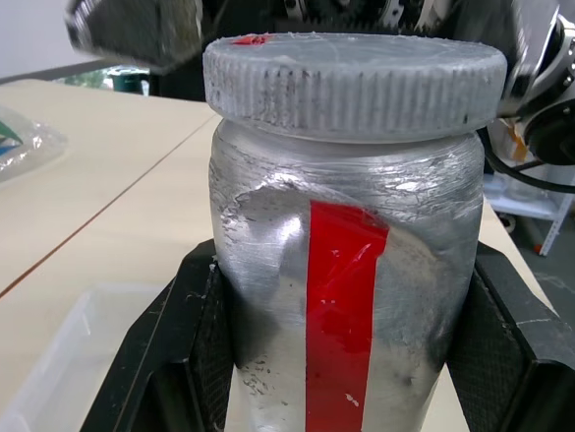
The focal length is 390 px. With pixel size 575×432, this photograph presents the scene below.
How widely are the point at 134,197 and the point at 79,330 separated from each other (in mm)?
168

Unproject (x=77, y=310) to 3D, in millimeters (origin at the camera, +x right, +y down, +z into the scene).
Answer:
(-124, 56, 230)

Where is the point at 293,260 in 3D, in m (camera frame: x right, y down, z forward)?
(0.001, 0.007, 0.063)

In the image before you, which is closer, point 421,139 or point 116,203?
point 421,139

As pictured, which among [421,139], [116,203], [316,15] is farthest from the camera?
[116,203]

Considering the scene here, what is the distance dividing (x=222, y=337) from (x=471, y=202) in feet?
0.165

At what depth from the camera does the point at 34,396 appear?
0.582ft

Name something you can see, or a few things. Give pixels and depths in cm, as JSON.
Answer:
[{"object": "jar", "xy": [345, 302], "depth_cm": 6.2}]

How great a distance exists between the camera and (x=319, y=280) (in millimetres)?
62

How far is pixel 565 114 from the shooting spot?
245mm

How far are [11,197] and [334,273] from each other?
0.377 meters

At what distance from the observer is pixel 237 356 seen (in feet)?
0.264

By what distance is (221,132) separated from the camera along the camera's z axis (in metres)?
0.066

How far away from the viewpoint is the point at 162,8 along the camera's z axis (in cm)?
7.2

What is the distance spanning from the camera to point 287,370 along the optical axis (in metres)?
0.072

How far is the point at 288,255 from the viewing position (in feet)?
0.206

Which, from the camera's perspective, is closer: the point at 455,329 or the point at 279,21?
the point at 455,329

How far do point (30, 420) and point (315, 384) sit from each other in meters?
0.159
